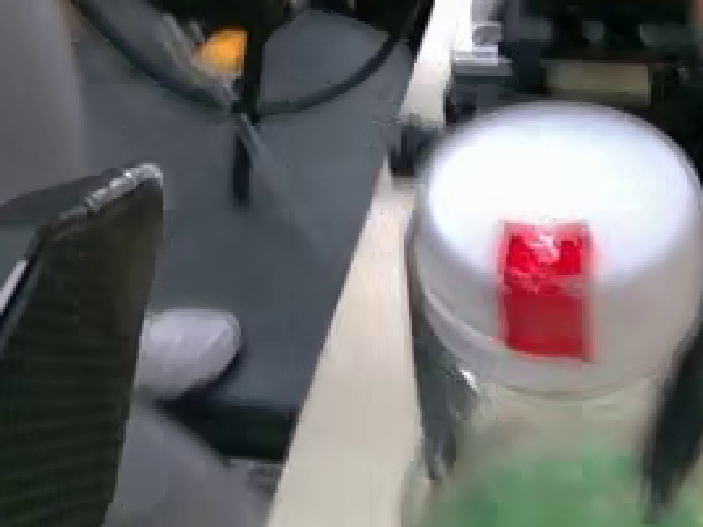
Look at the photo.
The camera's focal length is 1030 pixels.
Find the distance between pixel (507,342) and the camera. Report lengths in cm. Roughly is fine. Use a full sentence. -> Looking through the camera, pixel (507,342) is about 13cm away.
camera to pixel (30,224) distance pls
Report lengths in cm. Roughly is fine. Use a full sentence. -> The estimated depth of pixel (30,224) from the camera is 8cm.
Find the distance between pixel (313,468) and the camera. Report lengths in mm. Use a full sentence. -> From the viewpoint of this photo, pixel (313,468) is 326mm away.
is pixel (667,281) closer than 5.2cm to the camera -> No.
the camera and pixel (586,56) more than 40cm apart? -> No.
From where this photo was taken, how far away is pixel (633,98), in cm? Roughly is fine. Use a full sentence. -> The distance from the camera to pixel (633,98) is 19cm.
